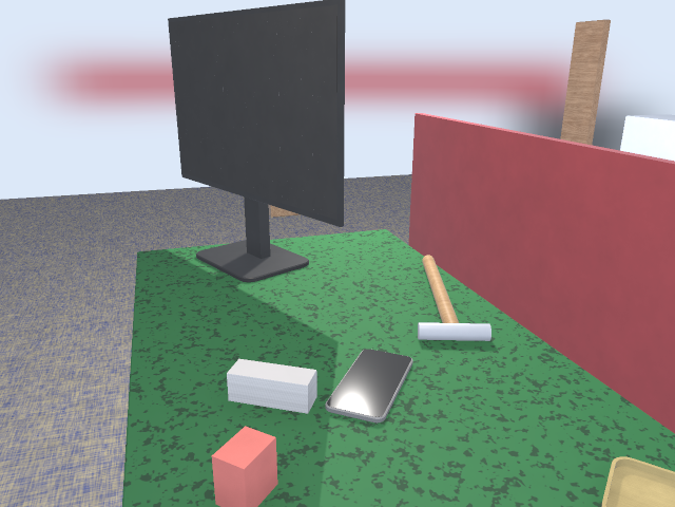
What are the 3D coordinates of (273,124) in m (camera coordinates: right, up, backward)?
(-0.119, 0.241, -1.034)

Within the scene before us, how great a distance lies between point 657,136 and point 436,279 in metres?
1.81

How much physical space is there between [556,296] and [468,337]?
0.643 ft

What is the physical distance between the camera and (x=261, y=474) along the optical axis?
0.54 m

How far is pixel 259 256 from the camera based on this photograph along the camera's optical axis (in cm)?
119.0

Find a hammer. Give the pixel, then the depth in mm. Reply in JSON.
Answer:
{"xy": [447, 314], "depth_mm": 897}

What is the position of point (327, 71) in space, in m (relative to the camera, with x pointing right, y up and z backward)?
(-0.016, 0.294, -0.895)

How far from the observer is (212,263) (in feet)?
3.83

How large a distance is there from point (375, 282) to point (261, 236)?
10.59 inches

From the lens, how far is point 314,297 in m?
1.02

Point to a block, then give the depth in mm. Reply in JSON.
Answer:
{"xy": [272, 386], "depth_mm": 684}

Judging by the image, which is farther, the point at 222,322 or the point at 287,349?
the point at 222,322

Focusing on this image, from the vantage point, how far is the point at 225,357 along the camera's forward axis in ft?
2.67

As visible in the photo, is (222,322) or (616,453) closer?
(616,453)

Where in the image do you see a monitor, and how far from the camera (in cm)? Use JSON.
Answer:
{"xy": [263, 119], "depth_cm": 105.7}

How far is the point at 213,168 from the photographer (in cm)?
123.8

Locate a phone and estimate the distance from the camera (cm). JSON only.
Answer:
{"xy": [370, 386], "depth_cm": 72.8}

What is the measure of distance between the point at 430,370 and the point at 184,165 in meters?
0.84

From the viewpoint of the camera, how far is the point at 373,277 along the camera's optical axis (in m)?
1.12

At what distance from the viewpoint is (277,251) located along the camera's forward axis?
4.049 feet

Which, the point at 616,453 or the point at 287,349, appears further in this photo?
the point at 287,349
